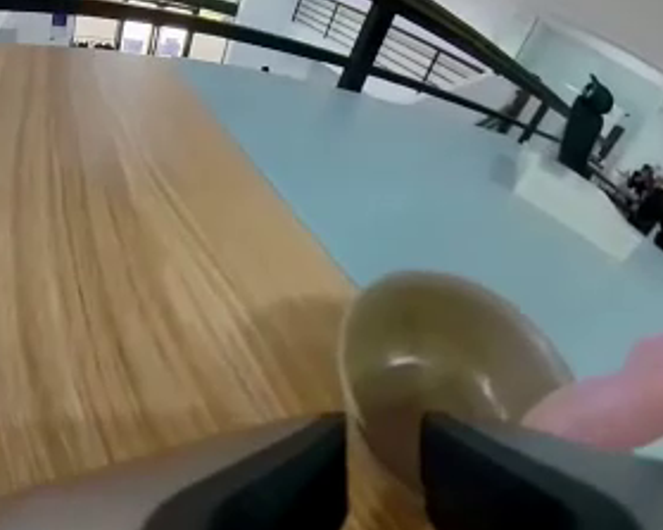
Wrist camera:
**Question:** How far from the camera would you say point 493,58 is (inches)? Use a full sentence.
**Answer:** The estimated depth of point 493,58 from the camera is 44.4 in.

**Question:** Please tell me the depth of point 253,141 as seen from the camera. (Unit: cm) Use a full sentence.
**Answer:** Looking through the camera, point 253,141 is about 34.8 cm away.

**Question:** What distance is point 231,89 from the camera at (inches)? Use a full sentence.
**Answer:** The camera sees point 231,89 at a depth of 17.5 in.

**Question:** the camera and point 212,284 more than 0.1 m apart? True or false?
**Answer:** True.

